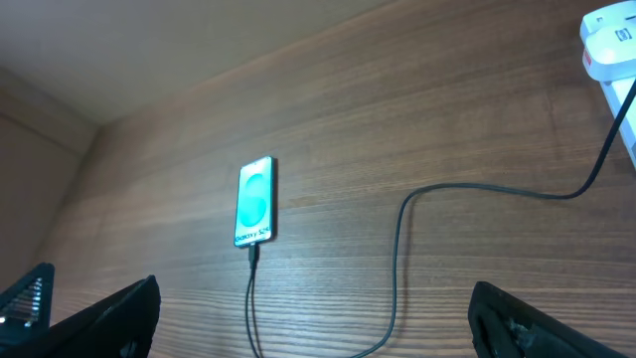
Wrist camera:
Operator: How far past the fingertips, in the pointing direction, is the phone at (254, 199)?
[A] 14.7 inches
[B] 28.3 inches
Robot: [A] 14.7 inches
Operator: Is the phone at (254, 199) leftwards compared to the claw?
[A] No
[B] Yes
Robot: [B] Yes
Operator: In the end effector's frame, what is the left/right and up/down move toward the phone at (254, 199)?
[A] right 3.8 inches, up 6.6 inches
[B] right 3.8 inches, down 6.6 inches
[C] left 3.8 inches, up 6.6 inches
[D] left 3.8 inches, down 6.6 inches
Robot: [D] left 3.8 inches, down 6.6 inches
